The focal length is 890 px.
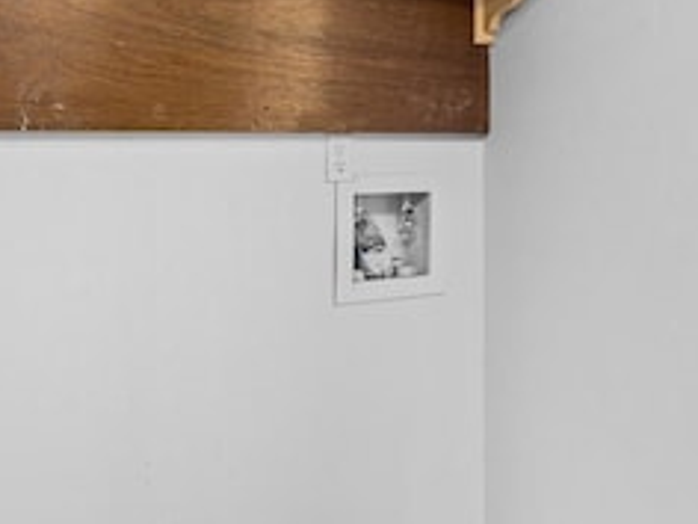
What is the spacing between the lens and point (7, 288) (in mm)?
1649

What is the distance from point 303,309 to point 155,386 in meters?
0.35

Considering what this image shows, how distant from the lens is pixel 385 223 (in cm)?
206

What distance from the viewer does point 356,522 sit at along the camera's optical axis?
83.3 inches

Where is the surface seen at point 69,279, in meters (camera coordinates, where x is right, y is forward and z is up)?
(-0.52, 1.70, -0.02)

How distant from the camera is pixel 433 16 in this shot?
1988mm

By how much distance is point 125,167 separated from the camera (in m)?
1.72

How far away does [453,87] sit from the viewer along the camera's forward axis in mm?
2053

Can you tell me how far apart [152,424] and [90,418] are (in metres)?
0.12

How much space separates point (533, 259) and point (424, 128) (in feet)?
1.27

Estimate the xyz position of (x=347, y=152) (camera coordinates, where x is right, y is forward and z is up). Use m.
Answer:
(0.00, 1.96, 0.25)

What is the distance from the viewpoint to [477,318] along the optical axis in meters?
2.22

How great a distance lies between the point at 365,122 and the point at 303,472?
0.77 metres

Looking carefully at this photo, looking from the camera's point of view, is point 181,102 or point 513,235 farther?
point 513,235

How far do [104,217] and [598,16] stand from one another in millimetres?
1073

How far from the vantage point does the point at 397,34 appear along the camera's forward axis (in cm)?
195

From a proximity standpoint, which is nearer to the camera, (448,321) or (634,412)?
(634,412)

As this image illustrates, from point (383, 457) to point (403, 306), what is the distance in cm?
34

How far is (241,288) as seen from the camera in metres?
1.89

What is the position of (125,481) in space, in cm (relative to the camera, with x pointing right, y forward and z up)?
(-43, 182, -41)
